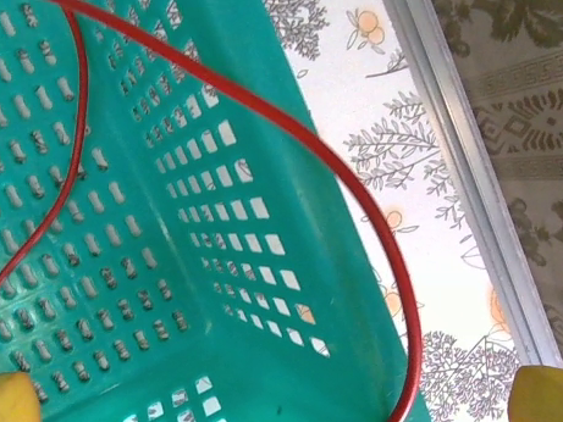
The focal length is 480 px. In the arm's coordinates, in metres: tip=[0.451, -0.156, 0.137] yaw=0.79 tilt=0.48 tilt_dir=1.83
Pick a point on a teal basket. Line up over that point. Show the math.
Teal basket: pixel (196, 321)
Spot straight below the gripper: (204, 292)
Error right in the image ≈ -0.003 m
Error up in the image ≈ -0.014 m
Image right, in the arm's axes = (cos(yaw), sin(yaw)) = (cos(0.79), sin(0.79)) = (0.704, 0.710)
Image up, in the arm's axes = (-sin(yaw), cos(yaw)) = (-0.710, 0.704)
Move = error right · image right + error up · image up = -0.003 · (0.704, 0.710) + (-0.014) · (-0.710, 0.704) = (0.008, -0.012) m
New position = tip + move = (0.451, -0.156) + (0.008, -0.012) = (0.459, -0.168) m
Length of the move = √(0.008² + (-0.012)²) = 0.014 m
Lined up to begin with (within 0.02 m)? 0.014 < 0.02, so yes
